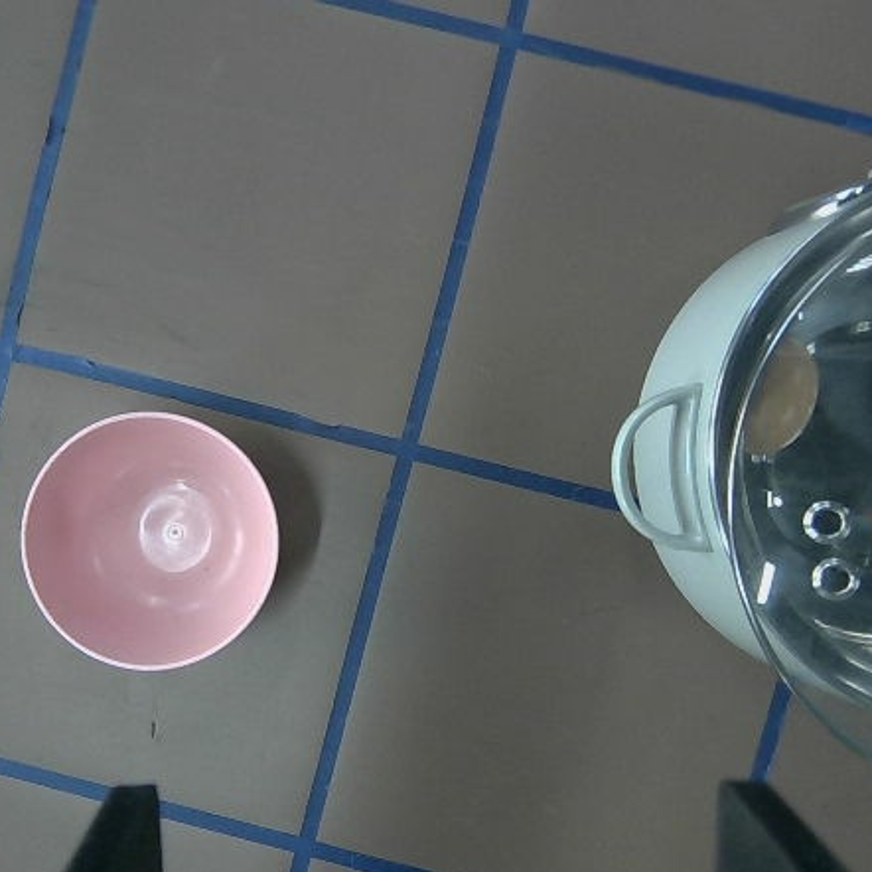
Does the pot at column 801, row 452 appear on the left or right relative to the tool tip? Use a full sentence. For alignment with the pot at column 801, row 452, the direction of travel is right.
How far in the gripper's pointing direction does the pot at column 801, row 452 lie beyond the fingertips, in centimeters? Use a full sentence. For the fingertips to be even with the pot at column 801, row 452, the arm must advance 31.3 centimeters.
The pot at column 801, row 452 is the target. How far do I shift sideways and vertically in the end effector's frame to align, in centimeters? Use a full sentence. The sideways and vertical offset from the gripper's axis to the pot at column 801, row 452 is 21.3 centimeters to the right and 3.7 centimeters up.
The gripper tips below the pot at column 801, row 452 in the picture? Yes.
